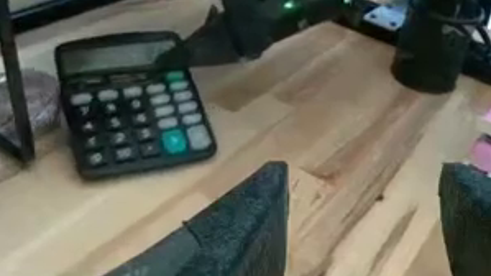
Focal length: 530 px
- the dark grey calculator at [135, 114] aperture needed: 12.0 centimeters
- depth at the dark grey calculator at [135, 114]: 48.4 centimeters
